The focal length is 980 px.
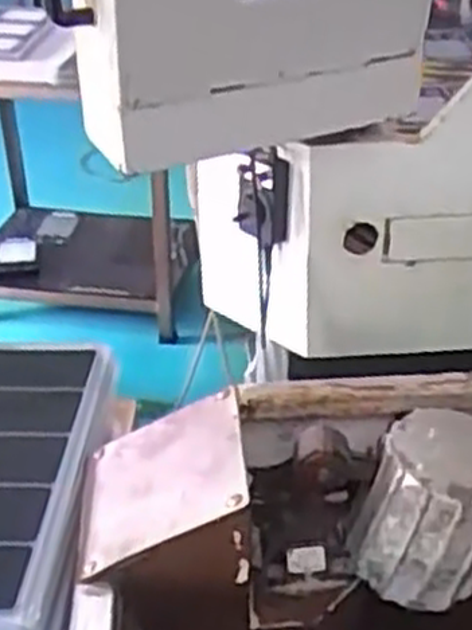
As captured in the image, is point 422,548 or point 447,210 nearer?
point 422,548

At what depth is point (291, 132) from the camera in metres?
1.30

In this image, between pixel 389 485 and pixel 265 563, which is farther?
pixel 265 563

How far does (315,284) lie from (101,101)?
1.531 ft

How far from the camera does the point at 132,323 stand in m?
2.65

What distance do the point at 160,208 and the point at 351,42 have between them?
1.78m

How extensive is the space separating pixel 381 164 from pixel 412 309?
24.4cm

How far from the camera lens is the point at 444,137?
1.30m

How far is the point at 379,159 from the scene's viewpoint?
1.32m

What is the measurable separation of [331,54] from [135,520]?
0.71 metres

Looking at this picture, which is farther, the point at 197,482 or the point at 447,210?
the point at 447,210

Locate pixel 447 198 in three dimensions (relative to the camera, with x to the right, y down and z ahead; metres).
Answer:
(0.292, -0.161, 1.351)

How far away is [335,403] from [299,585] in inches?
5.48

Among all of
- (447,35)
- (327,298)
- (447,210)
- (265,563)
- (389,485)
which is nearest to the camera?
(389,485)

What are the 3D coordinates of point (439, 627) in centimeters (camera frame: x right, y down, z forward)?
(18.5, 28.5, 87.9)

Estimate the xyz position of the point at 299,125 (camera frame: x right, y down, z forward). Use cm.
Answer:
(8.3, -24.9, 129.0)

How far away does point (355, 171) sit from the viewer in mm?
1338

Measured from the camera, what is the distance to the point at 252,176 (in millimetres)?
1381

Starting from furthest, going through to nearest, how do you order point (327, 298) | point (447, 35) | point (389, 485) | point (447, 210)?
point (447, 35) → point (327, 298) → point (447, 210) → point (389, 485)

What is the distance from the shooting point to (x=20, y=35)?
272.4 centimetres

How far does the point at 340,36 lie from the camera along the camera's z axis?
3.876 feet

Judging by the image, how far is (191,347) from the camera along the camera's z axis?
2.57 metres

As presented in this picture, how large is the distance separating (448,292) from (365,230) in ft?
0.52
